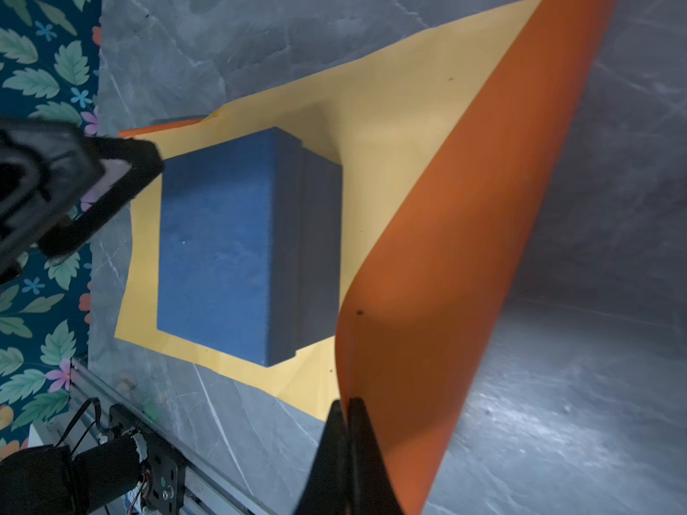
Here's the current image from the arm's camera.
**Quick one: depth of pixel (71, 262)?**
57.1 centimetres

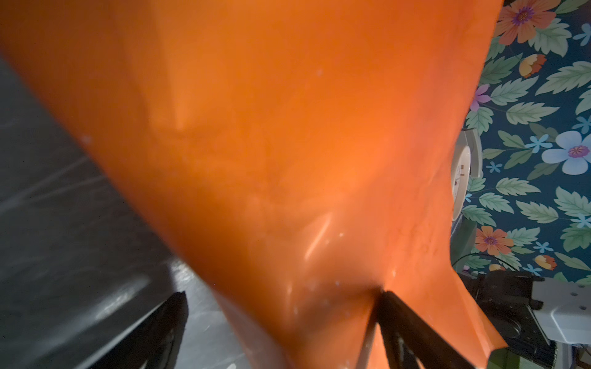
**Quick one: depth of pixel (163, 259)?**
9.2 centimetres

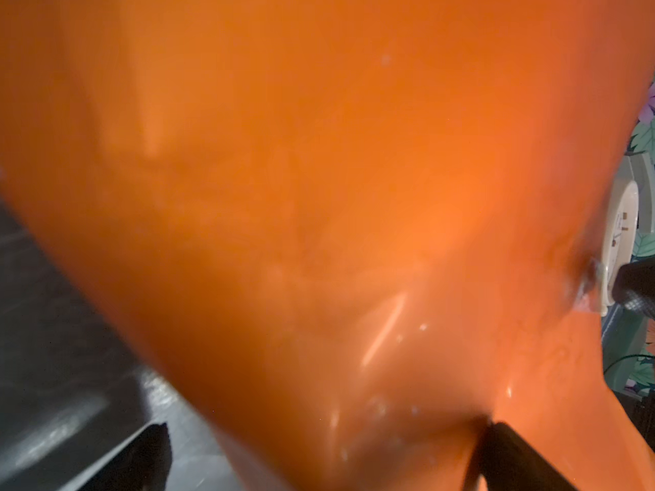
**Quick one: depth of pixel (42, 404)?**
8.1 centimetres

